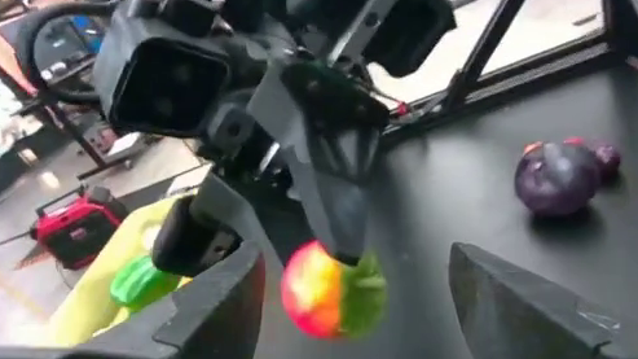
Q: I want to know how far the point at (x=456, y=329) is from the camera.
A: The camera is 32.4 centimetres from the point at (x=456, y=329).
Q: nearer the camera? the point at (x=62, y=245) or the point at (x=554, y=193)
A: I'd say the point at (x=554, y=193).
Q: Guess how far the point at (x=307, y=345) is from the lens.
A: 37.4 centimetres.
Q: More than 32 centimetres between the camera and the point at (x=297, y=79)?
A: no
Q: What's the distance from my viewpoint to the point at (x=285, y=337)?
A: I'd estimate 39.2 centimetres.
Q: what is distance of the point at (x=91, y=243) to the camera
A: Roughly 268.0 centimetres from the viewpoint.
